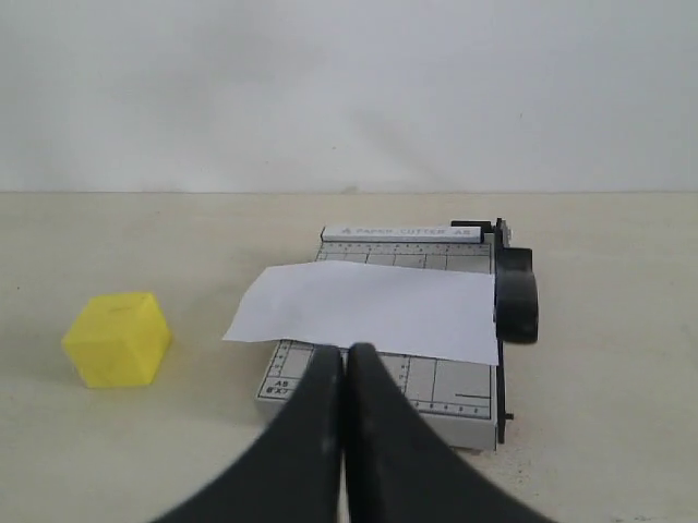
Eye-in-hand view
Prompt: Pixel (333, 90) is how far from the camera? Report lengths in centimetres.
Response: roughly 63.6 centimeters

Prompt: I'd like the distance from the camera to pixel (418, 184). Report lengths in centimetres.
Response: roughly 68.6 centimeters

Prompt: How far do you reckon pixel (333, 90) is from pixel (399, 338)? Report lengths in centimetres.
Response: roughly 33.2 centimeters

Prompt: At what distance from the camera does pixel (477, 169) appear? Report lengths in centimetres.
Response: roughly 65.2 centimeters

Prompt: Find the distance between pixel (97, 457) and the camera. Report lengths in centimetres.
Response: roughly 43.2 centimeters

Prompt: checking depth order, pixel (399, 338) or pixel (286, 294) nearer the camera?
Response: pixel (399, 338)

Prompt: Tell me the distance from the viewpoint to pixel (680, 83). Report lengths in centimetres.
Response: roughly 53.9 centimeters

